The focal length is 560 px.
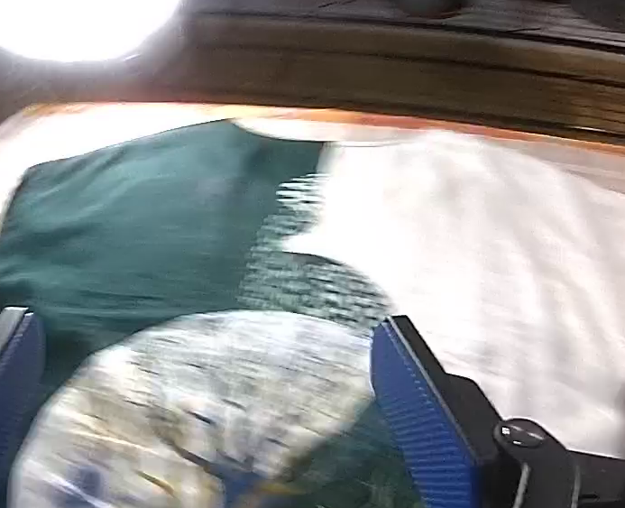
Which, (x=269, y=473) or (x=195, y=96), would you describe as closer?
(x=269, y=473)

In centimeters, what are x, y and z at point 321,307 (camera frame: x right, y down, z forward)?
(0.7, 3.8, 39.4)

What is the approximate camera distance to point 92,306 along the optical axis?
39.6cm

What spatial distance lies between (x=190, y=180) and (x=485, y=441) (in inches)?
17.70

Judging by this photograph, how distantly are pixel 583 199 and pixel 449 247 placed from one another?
0.149 m

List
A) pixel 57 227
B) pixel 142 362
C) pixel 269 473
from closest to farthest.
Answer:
pixel 269 473
pixel 142 362
pixel 57 227

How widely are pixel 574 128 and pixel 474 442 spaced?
3.919ft

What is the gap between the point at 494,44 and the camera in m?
1.313

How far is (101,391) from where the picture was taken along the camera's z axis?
346 millimetres

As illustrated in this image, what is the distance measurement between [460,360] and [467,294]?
0.193 feet

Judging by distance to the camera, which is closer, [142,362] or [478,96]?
[142,362]

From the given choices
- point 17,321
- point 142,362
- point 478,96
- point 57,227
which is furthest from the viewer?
point 478,96

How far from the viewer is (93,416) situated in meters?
0.333

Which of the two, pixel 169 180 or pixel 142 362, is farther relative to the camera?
pixel 169 180

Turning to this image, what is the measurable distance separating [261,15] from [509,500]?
1.091m

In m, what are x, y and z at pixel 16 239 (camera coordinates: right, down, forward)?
(-0.266, -0.007, 0.451)

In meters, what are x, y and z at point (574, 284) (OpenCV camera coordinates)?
(0.205, 0.030, 0.397)

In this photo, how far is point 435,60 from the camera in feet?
4.249

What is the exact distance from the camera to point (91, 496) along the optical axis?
294 millimetres

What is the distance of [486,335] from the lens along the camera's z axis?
37.0 cm

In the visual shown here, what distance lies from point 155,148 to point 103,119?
11.9 centimetres

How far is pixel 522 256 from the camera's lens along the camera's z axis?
42.2 centimetres

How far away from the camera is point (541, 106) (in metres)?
1.154
